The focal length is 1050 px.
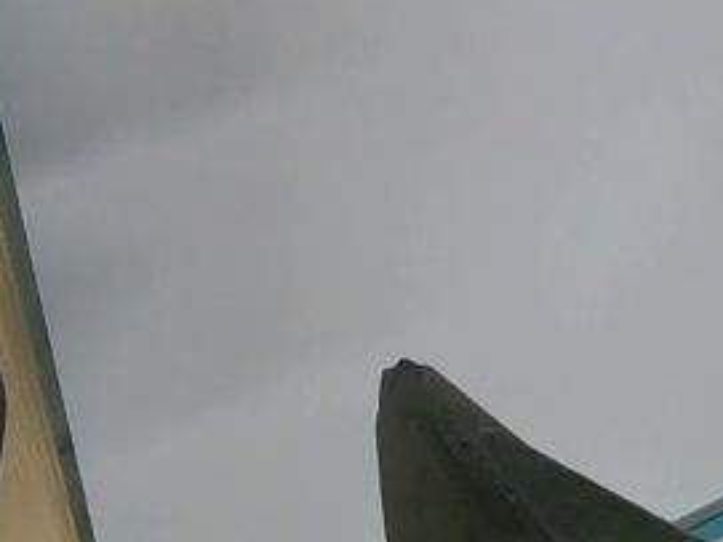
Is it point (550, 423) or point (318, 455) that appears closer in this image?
point (318, 455)

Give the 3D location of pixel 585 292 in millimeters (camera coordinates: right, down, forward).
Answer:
(60, 6, 293)

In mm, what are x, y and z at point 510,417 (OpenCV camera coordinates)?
(42, 42, 304)

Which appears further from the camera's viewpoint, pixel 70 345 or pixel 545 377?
pixel 545 377

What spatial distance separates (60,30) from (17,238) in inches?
1.63

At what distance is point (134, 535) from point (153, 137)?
4.07 inches

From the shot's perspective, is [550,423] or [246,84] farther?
[550,423]

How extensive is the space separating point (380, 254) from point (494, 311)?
0.045m

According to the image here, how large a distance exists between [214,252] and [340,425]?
0.068 meters

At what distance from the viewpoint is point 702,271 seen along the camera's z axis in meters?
0.317

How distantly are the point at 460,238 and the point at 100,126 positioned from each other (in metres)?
0.099

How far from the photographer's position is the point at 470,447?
10.9 centimetres

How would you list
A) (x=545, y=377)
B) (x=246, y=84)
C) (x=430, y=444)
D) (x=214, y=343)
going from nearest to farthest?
(x=430, y=444) → (x=246, y=84) → (x=214, y=343) → (x=545, y=377)

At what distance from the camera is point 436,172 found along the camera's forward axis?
244mm

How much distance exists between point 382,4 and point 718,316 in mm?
171

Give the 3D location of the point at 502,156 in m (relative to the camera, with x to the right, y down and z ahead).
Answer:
(0.033, -0.027, 0.253)

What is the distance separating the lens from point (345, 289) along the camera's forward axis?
0.247 meters

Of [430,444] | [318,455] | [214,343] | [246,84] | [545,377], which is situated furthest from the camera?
[545,377]

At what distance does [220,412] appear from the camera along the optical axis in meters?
0.245

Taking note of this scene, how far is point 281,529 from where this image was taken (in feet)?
0.906

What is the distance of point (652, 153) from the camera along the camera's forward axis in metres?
0.280

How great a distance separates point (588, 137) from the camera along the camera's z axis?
0.265 metres

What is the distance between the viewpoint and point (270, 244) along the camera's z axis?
0.229 meters
